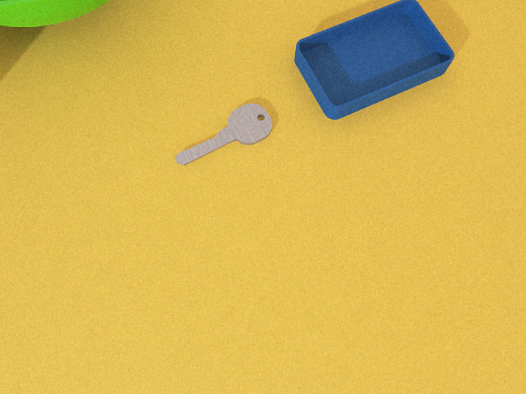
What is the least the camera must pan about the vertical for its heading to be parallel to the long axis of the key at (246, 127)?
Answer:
59 deg.
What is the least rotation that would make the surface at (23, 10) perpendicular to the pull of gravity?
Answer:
77 deg.
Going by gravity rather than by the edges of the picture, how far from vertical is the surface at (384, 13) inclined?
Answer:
1 deg.
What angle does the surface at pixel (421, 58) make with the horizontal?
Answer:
0 deg.
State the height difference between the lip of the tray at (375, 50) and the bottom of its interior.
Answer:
0.4 inches.
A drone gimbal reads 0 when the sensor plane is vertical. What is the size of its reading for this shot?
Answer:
70 deg.
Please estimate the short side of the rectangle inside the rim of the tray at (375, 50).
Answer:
1.7 inches.
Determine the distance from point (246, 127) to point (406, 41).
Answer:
4.2 inches.
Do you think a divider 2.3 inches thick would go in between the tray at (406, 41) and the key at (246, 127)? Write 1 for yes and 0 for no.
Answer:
0
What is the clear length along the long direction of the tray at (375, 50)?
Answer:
2.9 inches.
